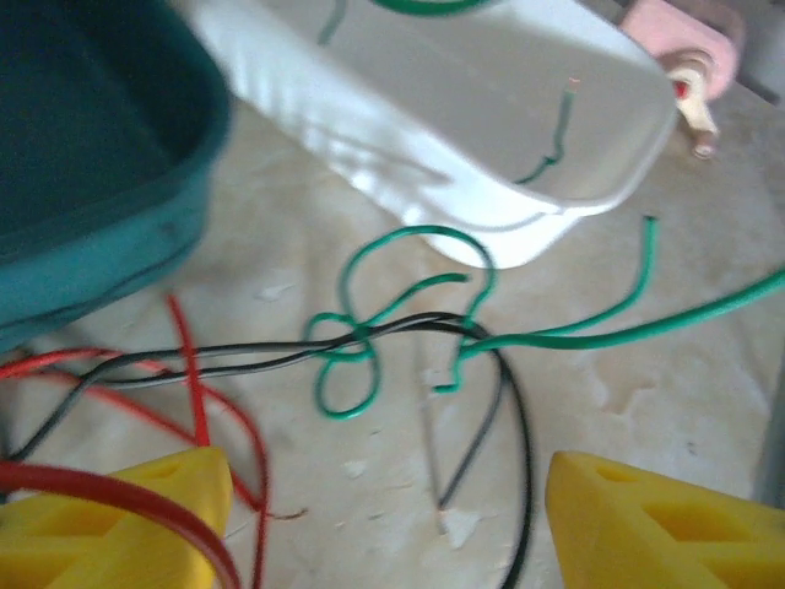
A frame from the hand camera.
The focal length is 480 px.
How big is the gap between the gripper tips and the teal bin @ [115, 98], in cm?
=> 22.2 cm.
